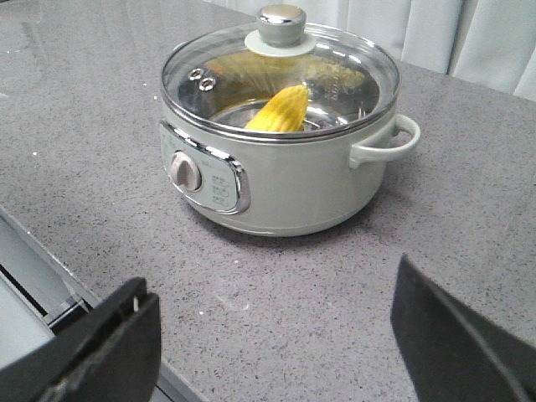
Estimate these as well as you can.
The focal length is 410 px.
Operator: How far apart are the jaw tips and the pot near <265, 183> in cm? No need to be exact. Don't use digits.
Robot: twenty-five centimetres
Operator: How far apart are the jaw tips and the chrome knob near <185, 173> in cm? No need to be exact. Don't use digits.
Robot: twenty-eight centimetres
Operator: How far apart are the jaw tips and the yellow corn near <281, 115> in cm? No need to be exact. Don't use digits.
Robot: thirty-five centimetres
